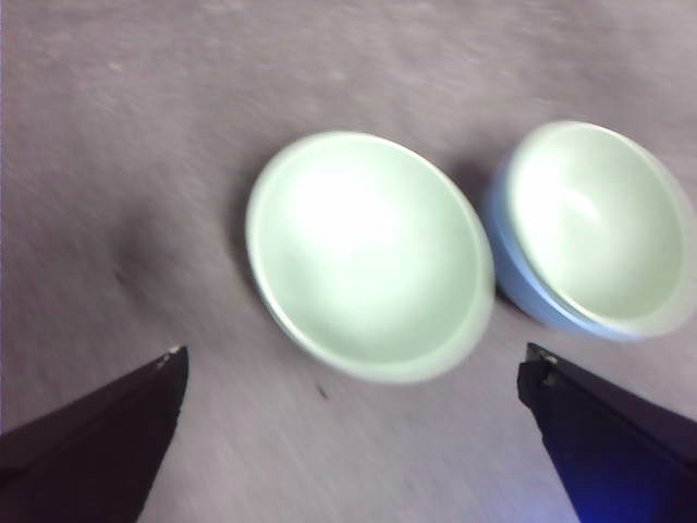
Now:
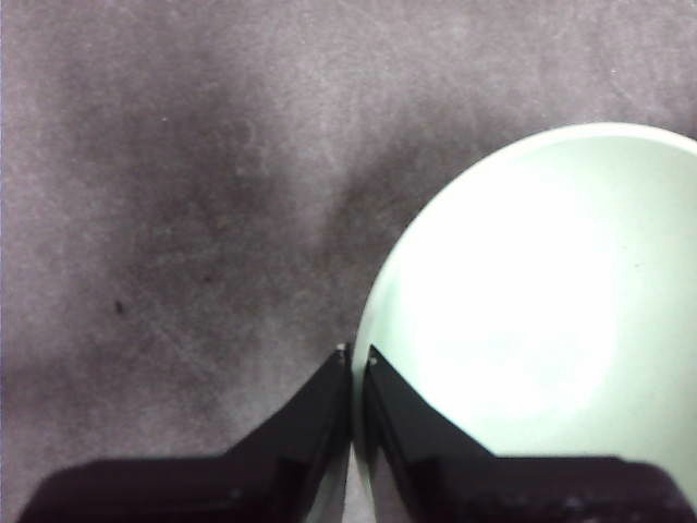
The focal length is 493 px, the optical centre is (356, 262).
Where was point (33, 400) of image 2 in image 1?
[67, 338]
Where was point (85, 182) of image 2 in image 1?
[89, 209]
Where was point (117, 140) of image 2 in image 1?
[107, 183]
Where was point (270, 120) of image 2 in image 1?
[203, 166]
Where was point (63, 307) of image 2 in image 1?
[82, 283]
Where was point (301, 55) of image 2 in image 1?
[219, 127]
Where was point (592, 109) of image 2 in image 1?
[407, 149]
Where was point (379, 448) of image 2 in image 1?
on the gripper
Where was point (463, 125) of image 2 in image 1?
hidden
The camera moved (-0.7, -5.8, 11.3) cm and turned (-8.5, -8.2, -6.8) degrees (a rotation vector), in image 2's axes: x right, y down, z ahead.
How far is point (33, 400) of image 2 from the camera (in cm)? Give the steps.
Same point in image 1: (67, 338)
Lens distortion: small
Without the rotation = (67, 338) rotated by (8.5, 8.2, 6.8) degrees = (154, 234)
Shift in y = 234 - 400 = -166 px
Pixels from centre = 234 - 262 = -28 px
Depth = (focal length × move down - pixels from centre × move ahead) / shift = (493 × (-5.8) - (-28) × 11.3) / (-166) = (-2859.4 - (-316.4)) / (-166) = -2543 / (-166) = 15.3 cm
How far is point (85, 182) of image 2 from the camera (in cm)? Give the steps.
Same point in image 1: (89, 209)
Lens distortion: small
Without the rotation = (89, 209) rotated by (8.5, 8.2, 6.8) degrees = (180, 113)
Shift in x = 180 - 85 = 95 px
Pixels from centre = 180 - 356 = -176 px
Depth = (focal length × move right - pixels from centre × move ahead) / shift = (493 × (-0.7) - (-176) × 11.3) / 95 = (-345.1 - (-1988.8)) / 95 = 1643.7 / 95 = 17.3 cm
